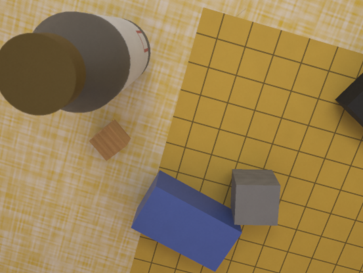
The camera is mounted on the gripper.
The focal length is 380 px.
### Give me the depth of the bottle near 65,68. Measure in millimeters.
The depth is 136 mm.

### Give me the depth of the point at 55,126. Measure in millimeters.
The depth is 304 mm.

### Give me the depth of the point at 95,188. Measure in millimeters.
The depth is 318 mm.

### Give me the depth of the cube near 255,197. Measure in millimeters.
The depth is 280 mm.

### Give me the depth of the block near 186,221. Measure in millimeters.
The depth is 286 mm.

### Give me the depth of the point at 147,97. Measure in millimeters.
The depth is 295 mm.

